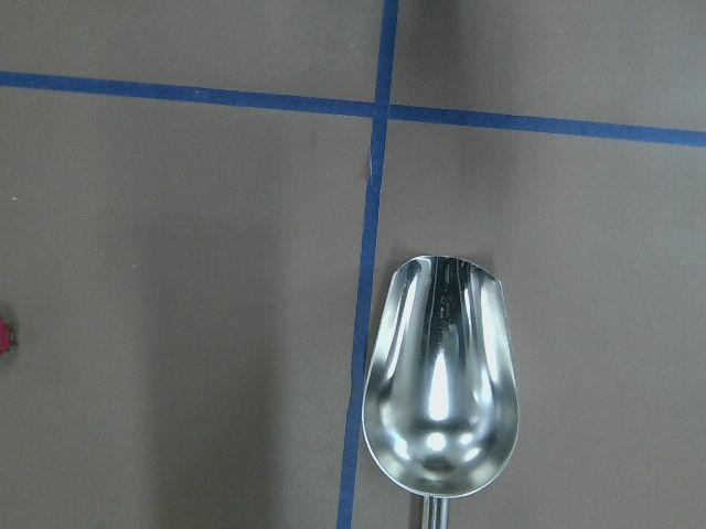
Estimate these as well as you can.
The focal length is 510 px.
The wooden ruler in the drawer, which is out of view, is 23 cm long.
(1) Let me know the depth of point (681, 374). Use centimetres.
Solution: 35.1 cm.
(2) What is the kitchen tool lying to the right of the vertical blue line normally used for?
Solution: It is normally used for picking up and moving loose things such as ice, flour or grain.
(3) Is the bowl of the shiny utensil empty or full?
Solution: The bowl of the utensil is empty.
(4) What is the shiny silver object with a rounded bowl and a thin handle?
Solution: A metal scoop
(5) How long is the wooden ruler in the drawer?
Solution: 23 cm
